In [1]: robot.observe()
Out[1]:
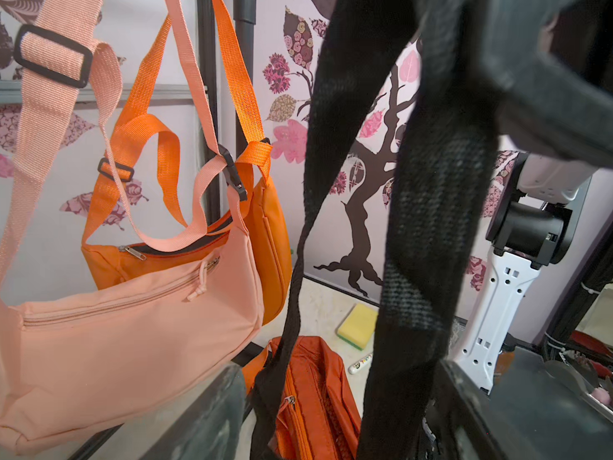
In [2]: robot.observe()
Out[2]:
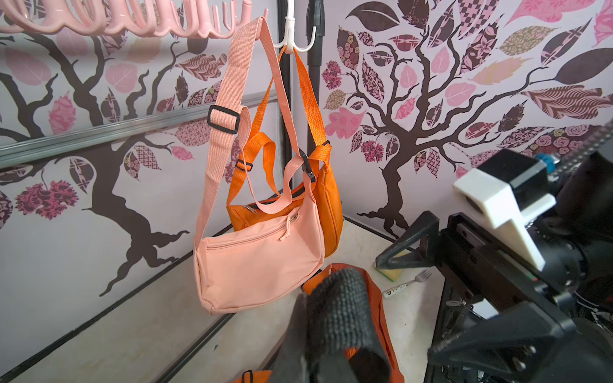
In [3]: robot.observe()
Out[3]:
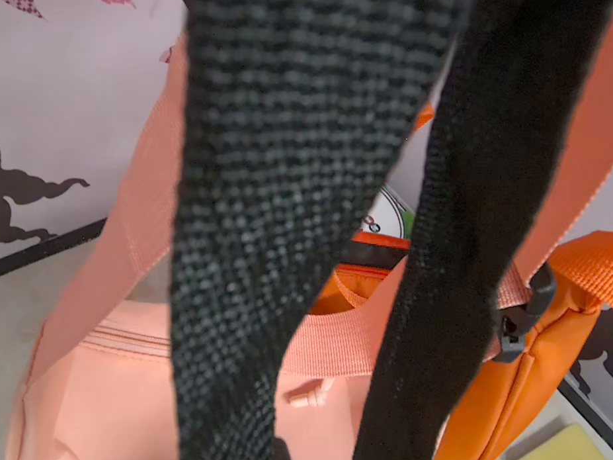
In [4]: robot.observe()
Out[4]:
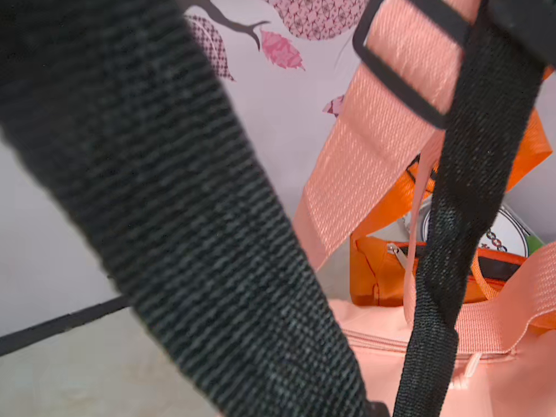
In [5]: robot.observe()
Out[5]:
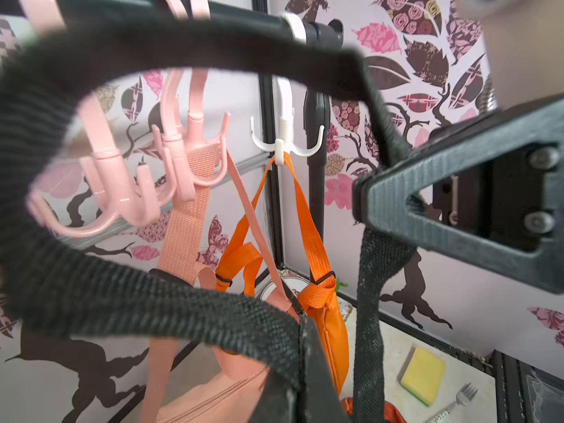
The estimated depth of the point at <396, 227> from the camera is 3.2 in.
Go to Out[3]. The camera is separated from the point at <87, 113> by 20.1 in.
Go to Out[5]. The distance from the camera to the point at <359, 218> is 3.3 in.
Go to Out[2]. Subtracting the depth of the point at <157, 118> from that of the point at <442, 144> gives 4.2 in.
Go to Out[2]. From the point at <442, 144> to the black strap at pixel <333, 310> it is 28.8 in.
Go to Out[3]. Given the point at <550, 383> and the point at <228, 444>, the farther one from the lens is the point at <550, 383>.
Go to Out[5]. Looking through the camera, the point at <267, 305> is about 3.1 in away.
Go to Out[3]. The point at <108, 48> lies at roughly 18.8 in from the camera.
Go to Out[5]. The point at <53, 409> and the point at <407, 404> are 29.5 in apart.
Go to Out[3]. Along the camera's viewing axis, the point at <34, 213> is 21.7 in out.
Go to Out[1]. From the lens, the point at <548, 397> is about 22.2 in away.
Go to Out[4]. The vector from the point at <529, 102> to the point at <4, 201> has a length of 21.6 in.
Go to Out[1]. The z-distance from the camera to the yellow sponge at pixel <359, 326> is 27.2 in.
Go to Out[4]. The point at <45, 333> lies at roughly 24.2 in from the camera.
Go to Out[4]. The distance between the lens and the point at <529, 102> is 3.7 in.
